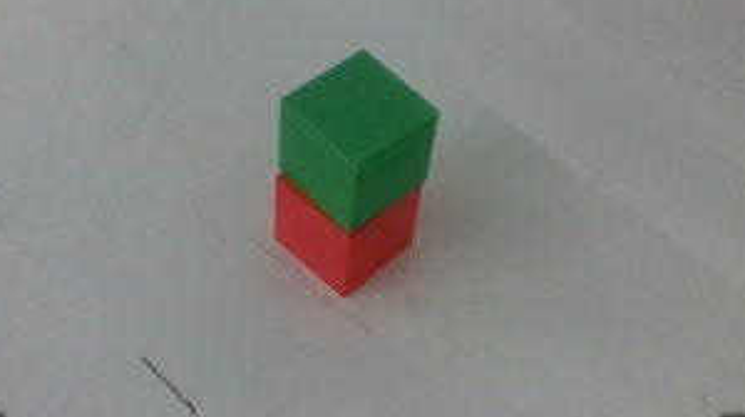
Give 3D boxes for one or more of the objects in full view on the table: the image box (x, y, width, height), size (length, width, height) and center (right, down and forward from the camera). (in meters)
red cube: [276, 174, 146, 121], [0.068, 0.034, 0.050], [-0.013, 0.017, 0.540] m

